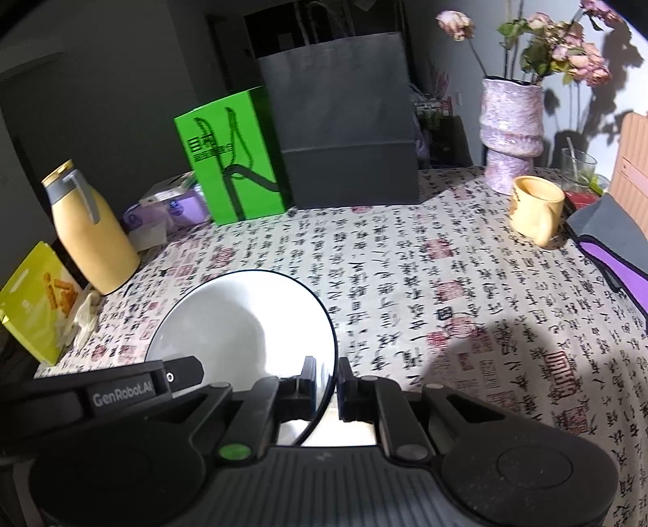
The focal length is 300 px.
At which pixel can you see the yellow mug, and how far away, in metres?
[537, 211], 0.378 metres

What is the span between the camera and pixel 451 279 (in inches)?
15.76

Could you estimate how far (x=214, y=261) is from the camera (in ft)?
1.831

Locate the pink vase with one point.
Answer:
(512,133)

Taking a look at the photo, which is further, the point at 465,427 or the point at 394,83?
the point at 394,83

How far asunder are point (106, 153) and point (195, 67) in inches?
50.64

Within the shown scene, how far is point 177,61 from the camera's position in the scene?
1.873 meters

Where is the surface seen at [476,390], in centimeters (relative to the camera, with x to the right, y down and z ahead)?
(16.1, 10.4, 27.9)

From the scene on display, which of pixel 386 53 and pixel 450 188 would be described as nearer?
pixel 386 53

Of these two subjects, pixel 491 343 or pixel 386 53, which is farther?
pixel 386 53

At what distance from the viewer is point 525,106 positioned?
14.88 inches

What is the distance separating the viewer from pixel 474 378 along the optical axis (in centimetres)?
28.9

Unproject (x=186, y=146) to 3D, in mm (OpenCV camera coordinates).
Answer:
(-293, -308, 536)

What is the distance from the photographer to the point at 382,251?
0.473 m

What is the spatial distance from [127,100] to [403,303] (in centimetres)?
319.0

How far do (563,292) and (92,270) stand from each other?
0.892m

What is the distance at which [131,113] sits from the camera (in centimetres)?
210.4

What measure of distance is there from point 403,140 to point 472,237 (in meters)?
0.206

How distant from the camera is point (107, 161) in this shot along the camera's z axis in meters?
2.357
